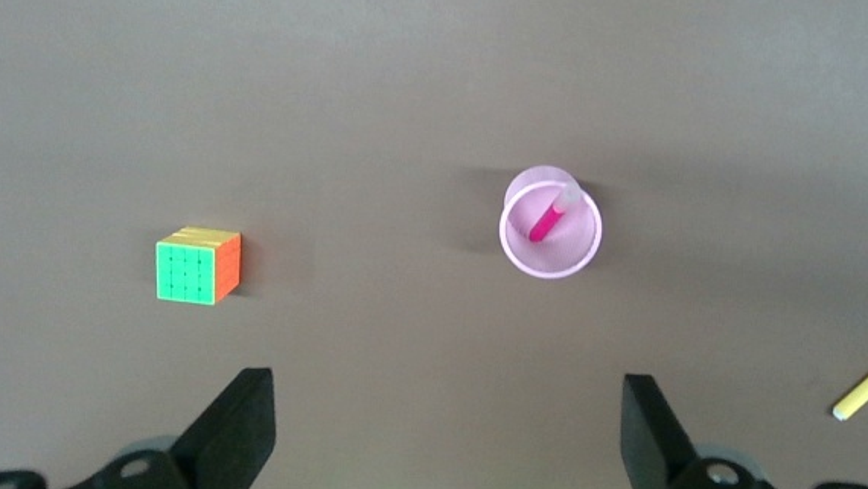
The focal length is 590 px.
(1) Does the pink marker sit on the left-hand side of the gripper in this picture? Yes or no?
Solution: no
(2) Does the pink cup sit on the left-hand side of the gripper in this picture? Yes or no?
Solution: no
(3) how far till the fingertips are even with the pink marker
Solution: roughly 362 mm
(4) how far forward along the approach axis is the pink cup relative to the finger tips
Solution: roughly 418 mm
